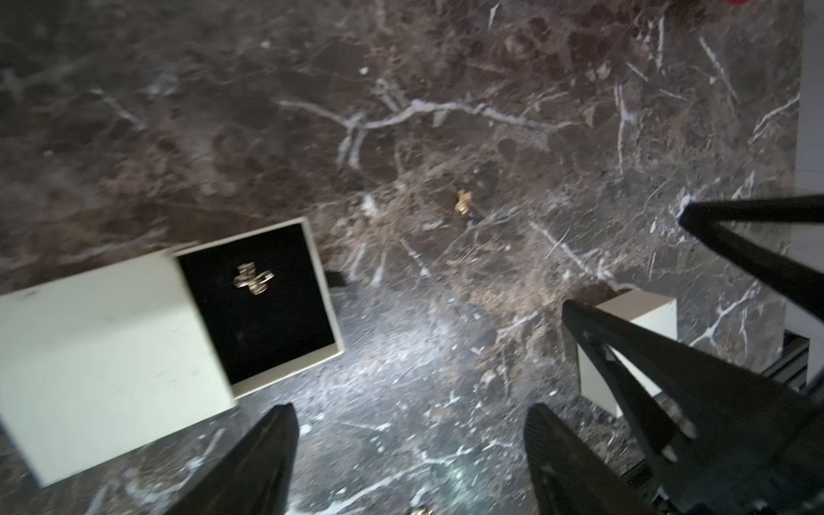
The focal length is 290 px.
* **end effector approach distance the cream drawer-style jewelry box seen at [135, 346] (metres):** 0.036
* **the cream drawer-style jewelry box L-R distance from jaws (metres; count right as positive):** -0.122
